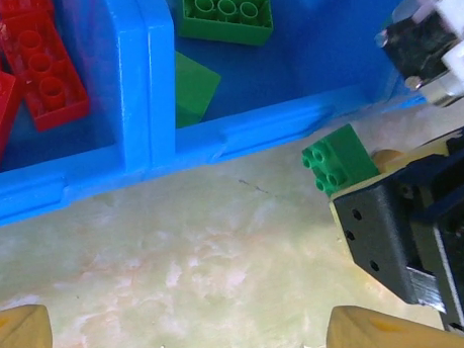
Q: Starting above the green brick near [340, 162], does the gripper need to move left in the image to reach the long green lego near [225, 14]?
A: yes
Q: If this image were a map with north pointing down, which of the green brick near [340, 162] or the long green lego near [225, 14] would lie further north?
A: the green brick
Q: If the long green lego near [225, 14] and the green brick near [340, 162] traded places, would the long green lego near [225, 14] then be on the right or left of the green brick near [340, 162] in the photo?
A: right
